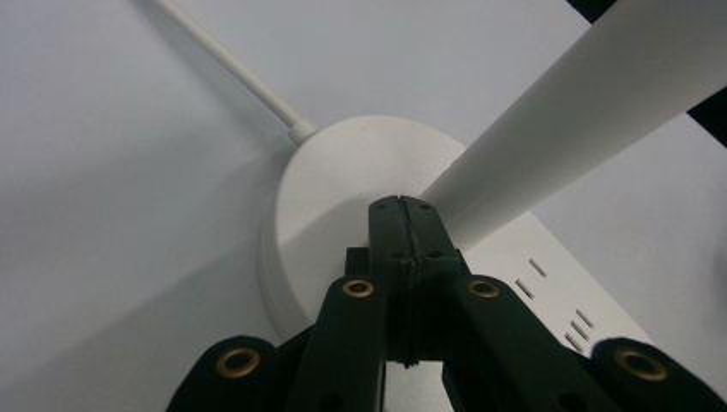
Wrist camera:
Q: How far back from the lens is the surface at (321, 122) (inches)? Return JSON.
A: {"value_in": 6.7}
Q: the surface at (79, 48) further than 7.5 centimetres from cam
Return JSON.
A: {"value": true}
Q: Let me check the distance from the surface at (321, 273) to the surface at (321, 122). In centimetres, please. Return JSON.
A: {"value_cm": 9.1}
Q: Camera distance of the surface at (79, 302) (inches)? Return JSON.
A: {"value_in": 3.9}
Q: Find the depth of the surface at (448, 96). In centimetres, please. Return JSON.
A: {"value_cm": 22.5}
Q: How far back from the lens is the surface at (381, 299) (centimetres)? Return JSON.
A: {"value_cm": 6.7}
